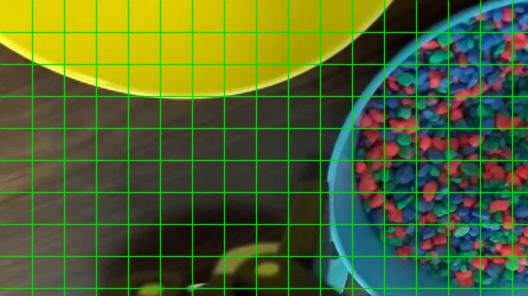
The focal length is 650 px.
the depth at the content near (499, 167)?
0.301 m
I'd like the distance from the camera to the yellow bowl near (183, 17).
0.266 m
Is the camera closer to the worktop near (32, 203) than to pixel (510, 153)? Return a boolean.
false
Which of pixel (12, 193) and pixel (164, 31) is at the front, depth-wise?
pixel (164, 31)
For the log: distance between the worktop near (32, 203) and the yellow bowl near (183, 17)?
0.140 m
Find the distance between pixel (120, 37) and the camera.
0.253 m
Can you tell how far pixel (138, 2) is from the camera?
0.267 m
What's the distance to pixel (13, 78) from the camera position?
0.312 m
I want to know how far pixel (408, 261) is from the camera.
0.320 m
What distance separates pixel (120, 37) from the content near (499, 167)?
0.180 m
